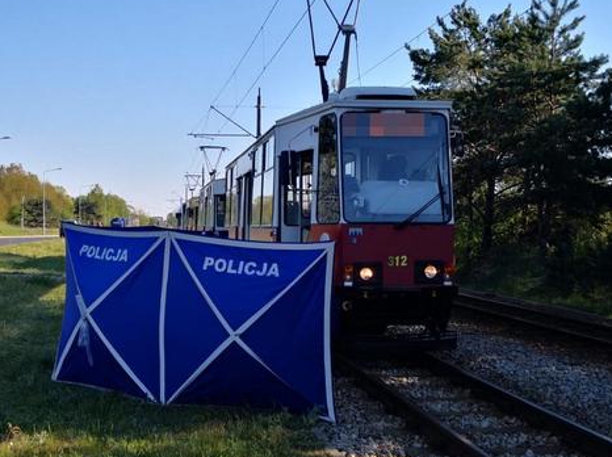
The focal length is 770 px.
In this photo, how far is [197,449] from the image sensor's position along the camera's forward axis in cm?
567

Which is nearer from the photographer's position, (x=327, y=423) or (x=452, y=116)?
(x=327, y=423)

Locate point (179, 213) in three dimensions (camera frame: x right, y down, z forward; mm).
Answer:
(-9947, -1188, 60467)

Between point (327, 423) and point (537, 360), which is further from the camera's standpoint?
point (537, 360)

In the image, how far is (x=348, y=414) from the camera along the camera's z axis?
736 cm

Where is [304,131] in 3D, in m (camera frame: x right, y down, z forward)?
(-0.03, -1.30, 10.33)

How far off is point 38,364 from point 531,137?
18052 mm

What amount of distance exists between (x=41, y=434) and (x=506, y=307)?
39.4 feet

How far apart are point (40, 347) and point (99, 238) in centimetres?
320

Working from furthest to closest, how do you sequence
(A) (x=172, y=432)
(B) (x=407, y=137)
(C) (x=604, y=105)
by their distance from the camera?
1. (C) (x=604, y=105)
2. (B) (x=407, y=137)
3. (A) (x=172, y=432)

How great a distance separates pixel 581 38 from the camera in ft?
112

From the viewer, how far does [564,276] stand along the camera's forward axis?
19593 mm

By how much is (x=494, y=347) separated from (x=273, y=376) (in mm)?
5415

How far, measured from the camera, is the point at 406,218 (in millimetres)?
9331

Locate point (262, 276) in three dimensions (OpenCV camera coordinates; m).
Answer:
(-0.39, 0.42, 6.77)

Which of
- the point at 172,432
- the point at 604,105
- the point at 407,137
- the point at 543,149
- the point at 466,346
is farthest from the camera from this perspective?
the point at 543,149

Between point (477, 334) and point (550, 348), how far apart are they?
5.40ft

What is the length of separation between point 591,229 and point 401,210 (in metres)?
16.0

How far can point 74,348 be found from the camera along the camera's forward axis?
7663 millimetres

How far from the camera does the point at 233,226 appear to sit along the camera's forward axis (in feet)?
56.9

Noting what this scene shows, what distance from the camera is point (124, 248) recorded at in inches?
286

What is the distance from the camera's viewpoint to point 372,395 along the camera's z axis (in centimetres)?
814

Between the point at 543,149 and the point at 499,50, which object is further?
the point at 499,50
